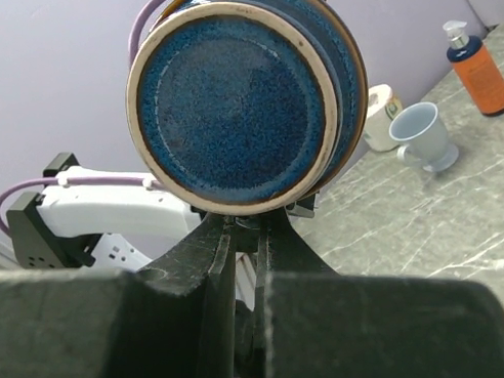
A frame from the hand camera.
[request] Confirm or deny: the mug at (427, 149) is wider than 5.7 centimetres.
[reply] yep
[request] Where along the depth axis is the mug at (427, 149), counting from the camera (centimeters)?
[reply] 64.0 centimetres
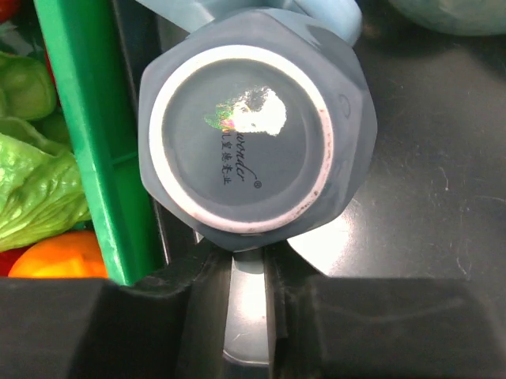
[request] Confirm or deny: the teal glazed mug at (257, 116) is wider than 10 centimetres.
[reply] nope
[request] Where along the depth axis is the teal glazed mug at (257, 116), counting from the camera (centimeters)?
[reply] 8.0 centimetres
